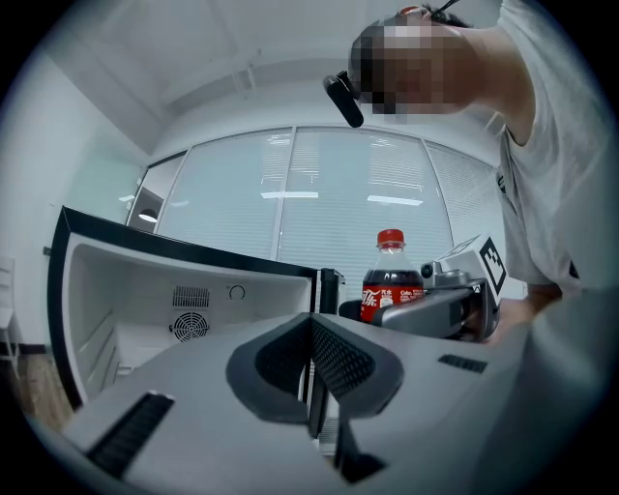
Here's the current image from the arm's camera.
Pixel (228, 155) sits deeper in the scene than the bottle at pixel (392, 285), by 34 inches.
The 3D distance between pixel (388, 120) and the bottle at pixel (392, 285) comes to 61 inches.
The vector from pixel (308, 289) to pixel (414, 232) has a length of 30 inches.
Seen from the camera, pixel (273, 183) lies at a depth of 34 inches.
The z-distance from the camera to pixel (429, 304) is 3 inches.
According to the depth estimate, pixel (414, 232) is 29 inches from the camera.
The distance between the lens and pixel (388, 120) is 37 inches.
